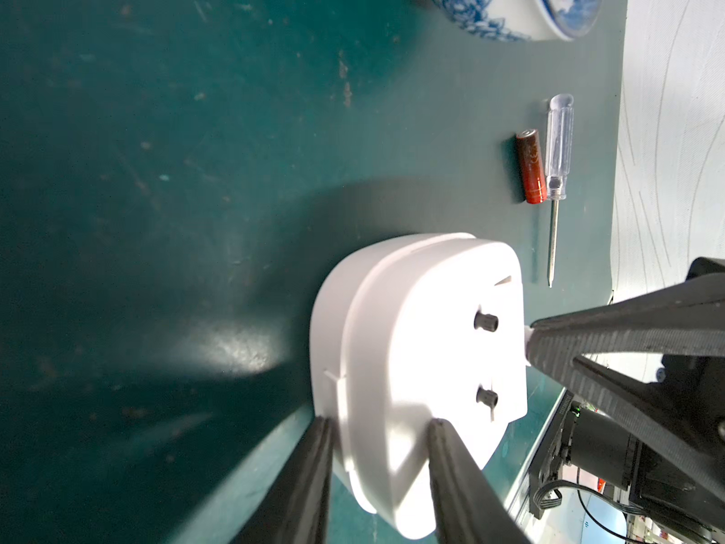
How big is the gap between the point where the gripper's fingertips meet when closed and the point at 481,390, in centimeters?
3.9

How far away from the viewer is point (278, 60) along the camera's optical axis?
0.282 ft

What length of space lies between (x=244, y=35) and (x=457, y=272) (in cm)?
8.3

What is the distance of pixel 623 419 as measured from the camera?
11.3cm

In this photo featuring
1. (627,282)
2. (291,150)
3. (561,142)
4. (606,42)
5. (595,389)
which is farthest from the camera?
(627,282)

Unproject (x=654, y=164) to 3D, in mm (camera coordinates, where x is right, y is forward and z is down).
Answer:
(442, 427, -152)

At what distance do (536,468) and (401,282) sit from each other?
0.323 metres

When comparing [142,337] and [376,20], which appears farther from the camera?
[376,20]

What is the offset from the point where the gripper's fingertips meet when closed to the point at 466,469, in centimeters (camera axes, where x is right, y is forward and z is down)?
(1.8, -2.4, -0.4)

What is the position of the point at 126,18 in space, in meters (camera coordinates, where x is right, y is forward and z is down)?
(-0.049, 0.065, -0.049)

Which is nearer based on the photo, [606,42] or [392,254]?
[392,254]

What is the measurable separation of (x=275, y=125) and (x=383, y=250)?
47mm

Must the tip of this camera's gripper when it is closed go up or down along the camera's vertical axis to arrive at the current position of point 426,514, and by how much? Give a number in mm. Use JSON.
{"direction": "down", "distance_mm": 17}

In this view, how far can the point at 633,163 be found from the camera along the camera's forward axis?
444 mm

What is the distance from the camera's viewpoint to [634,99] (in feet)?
1.364

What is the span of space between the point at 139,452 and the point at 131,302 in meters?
0.034

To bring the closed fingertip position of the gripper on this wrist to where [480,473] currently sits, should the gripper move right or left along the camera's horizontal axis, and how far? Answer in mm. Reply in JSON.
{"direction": "right", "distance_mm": 21}

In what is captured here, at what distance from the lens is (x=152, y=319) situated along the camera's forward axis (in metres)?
0.075

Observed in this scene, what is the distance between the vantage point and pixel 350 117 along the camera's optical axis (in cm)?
10.4

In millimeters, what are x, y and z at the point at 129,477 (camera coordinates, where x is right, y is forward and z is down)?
(-55, 77, 45)

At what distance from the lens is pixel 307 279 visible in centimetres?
10.1

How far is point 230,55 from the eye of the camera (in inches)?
3.08

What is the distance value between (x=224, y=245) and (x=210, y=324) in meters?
0.020

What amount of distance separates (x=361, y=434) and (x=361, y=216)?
0.220ft

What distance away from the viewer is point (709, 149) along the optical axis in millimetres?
382

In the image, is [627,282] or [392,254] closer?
[392,254]

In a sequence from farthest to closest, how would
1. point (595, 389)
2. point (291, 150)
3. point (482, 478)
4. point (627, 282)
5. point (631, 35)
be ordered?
point (627, 282) > point (631, 35) > point (595, 389) > point (291, 150) > point (482, 478)
